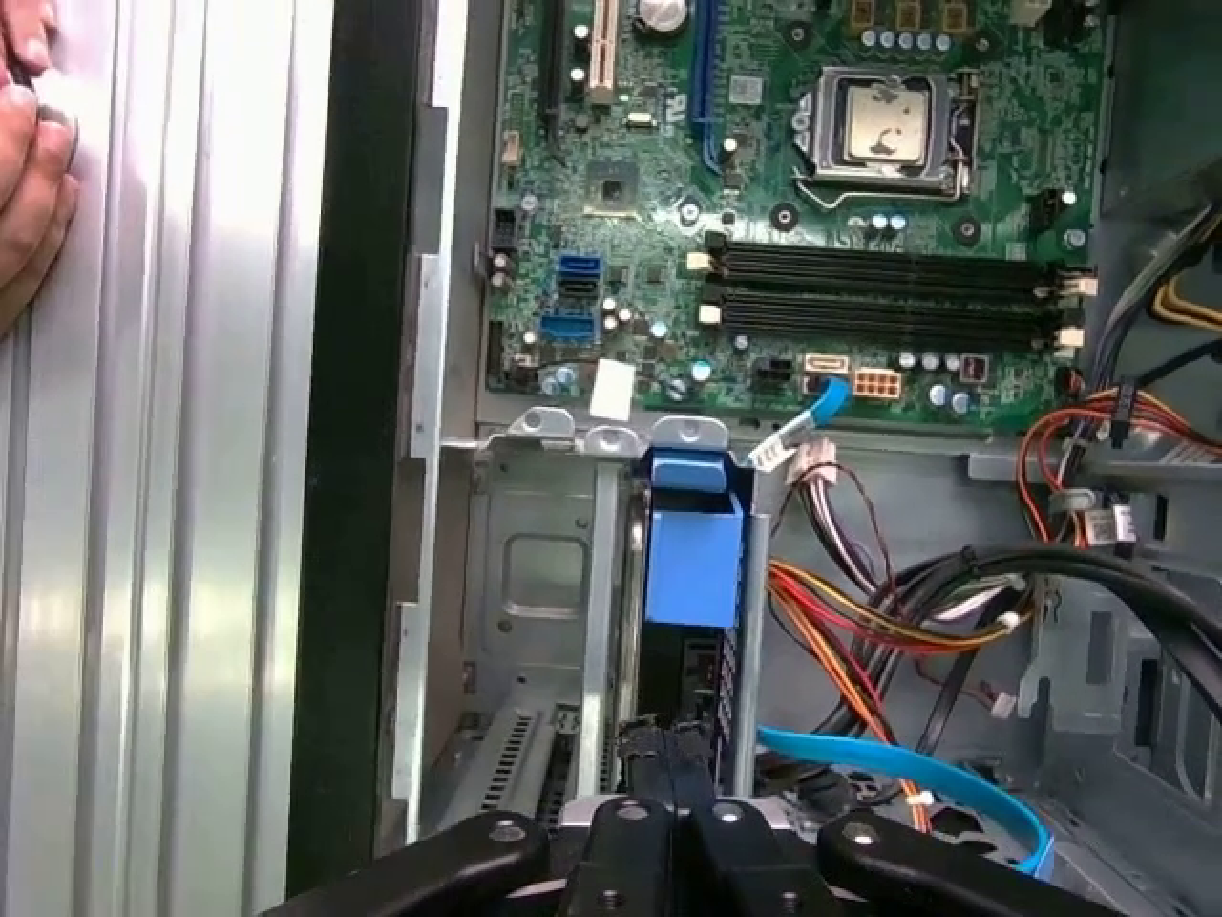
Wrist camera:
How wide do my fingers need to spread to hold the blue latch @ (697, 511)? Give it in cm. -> 2.1 centimetres
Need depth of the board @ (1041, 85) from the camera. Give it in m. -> 0.308 metres
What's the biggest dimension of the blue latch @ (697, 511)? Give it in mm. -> 41 millimetres
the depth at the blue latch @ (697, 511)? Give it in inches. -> 7.0 inches
